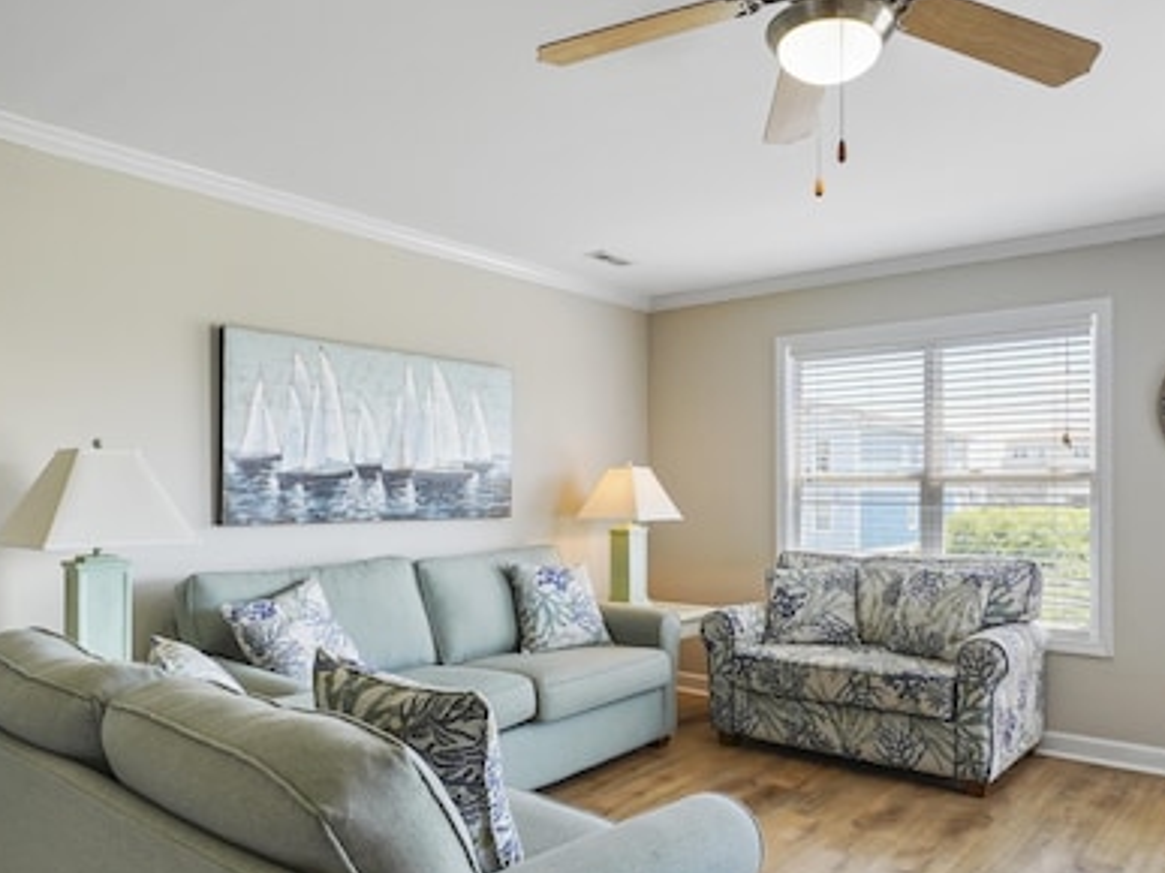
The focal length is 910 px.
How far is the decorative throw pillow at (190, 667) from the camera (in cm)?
206.8
